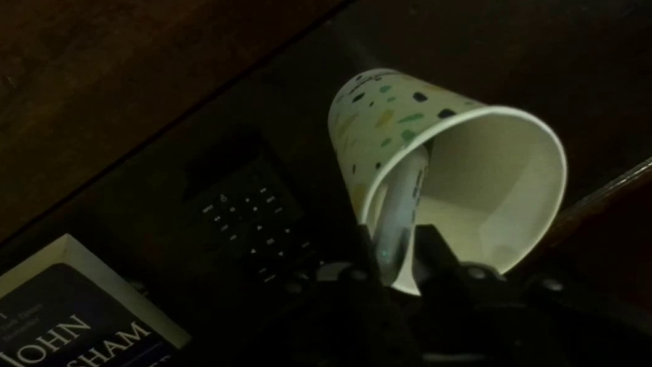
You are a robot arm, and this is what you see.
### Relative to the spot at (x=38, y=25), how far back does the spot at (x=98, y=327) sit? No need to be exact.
Depth difference is 2 inches.

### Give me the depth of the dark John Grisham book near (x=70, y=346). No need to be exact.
Roughly 11 inches from the viewpoint.

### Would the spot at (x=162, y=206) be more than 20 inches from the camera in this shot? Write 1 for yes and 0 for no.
0

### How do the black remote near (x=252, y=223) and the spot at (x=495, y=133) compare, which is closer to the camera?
Pretty sure it's the spot at (x=495, y=133).

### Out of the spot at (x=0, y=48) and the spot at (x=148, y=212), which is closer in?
Going with the spot at (x=0, y=48).

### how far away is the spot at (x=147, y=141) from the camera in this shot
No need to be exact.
10 inches from the camera.

